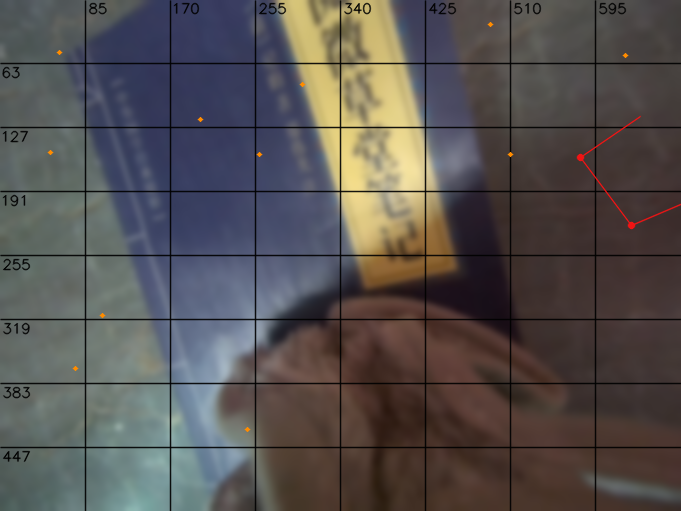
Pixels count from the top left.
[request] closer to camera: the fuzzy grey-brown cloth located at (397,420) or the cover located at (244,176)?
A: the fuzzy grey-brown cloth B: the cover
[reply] A
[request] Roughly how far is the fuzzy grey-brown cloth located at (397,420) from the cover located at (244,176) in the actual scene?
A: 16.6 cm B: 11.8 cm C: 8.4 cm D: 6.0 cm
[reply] C
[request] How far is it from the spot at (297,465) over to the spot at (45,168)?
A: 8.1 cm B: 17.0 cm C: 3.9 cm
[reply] B
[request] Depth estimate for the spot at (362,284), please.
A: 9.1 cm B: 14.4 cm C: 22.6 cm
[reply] A
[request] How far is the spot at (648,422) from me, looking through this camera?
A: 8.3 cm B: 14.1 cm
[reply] A
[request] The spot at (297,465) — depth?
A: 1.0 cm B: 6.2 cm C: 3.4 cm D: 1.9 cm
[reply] B
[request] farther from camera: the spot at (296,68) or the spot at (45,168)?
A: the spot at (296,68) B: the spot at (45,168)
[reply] B
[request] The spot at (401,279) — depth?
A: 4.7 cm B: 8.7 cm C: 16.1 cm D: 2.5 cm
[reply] B
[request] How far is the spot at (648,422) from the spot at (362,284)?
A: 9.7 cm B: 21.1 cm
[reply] A
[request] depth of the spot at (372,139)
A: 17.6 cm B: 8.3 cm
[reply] B
